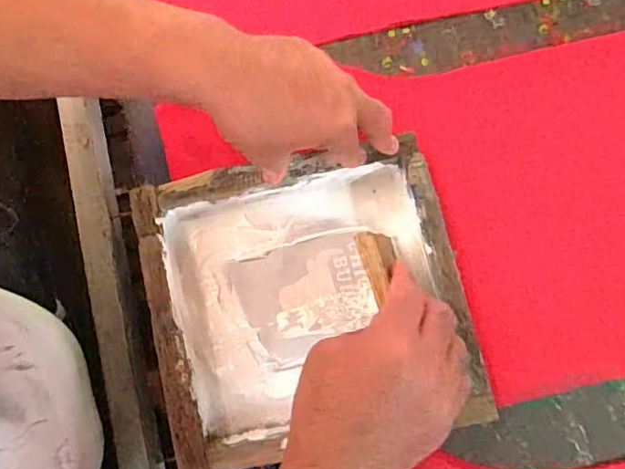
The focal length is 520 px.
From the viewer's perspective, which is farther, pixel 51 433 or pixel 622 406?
pixel 622 406

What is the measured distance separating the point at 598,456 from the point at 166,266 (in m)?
0.405

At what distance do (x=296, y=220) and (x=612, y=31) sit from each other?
36.8 cm

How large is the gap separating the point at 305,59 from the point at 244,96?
5.6 centimetres

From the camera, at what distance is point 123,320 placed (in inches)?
20.11

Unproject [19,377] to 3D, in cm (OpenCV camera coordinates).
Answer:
(-20.4, 9.9, 34.8)

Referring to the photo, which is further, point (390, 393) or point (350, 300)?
point (350, 300)

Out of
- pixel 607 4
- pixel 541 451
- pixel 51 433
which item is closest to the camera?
pixel 51 433

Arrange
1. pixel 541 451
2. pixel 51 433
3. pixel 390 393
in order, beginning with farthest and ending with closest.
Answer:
pixel 541 451 > pixel 51 433 > pixel 390 393

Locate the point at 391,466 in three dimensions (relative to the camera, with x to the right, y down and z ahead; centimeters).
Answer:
(4.7, 14.1, 32.4)

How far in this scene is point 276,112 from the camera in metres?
0.340

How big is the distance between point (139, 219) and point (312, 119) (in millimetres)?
185

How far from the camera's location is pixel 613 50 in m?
0.529

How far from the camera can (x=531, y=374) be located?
486 millimetres

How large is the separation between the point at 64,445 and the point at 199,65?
0.283 meters

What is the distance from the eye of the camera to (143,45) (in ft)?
0.985

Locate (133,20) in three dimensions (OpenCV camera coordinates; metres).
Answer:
(-0.106, -0.127, 0.299)

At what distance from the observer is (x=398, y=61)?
0.523 metres

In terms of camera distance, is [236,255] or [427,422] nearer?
[427,422]

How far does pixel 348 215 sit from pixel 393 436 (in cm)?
22.2

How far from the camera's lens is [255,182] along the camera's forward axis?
45.1 centimetres

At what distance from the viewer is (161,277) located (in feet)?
1.411

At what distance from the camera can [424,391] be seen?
0.327 meters
